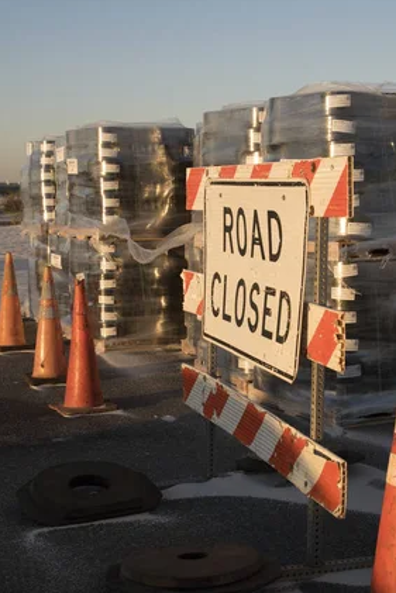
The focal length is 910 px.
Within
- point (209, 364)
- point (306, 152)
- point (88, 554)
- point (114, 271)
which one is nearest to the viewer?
point (88, 554)

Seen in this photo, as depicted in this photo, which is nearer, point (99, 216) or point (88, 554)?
point (88, 554)

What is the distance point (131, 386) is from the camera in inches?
340

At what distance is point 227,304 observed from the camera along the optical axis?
5088 millimetres

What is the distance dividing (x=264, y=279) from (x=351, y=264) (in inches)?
98.6

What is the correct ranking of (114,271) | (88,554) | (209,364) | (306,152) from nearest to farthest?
(88,554)
(209,364)
(306,152)
(114,271)

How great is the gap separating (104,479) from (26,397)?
111 inches

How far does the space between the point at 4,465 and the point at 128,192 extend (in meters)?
4.62

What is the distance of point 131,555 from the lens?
441cm

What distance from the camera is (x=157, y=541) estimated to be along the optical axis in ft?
15.9

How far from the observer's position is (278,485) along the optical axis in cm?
572

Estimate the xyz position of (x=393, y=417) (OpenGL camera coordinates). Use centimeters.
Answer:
(156, -97, -727)

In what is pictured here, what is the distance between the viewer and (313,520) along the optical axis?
4.31 meters

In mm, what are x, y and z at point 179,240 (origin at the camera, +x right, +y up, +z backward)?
(-198, 611, -9908)

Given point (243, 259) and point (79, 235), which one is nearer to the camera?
point (243, 259)

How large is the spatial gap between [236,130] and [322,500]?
205 inches

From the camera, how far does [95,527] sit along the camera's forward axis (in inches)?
200

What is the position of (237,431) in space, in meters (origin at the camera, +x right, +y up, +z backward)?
(0.21, -0.73, -4.97)

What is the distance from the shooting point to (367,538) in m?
4.89

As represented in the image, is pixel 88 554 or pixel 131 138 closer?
pixel 88 554

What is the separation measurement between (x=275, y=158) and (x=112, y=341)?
3.58 metres

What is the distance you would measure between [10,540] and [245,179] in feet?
7.48

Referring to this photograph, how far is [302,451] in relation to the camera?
4241mm
